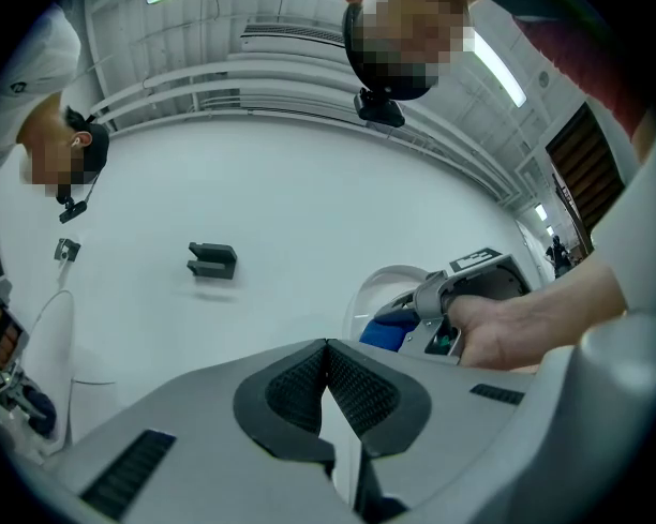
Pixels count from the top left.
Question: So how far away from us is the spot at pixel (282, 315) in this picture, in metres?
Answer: Close to 0.585 metres.

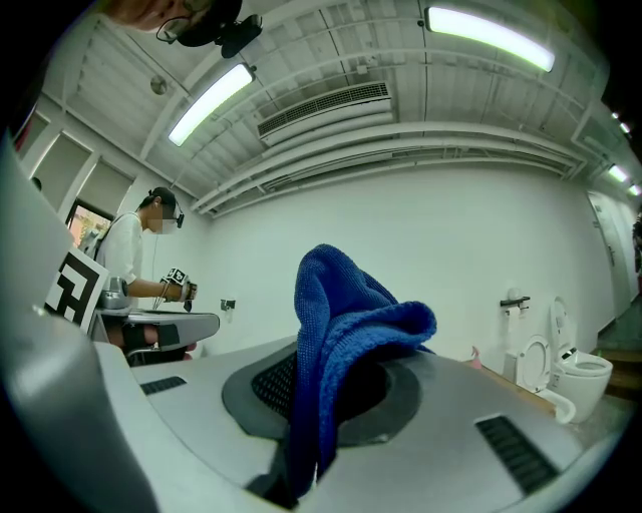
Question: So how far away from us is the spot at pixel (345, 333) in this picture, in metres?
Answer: Close to 0.079 metres.

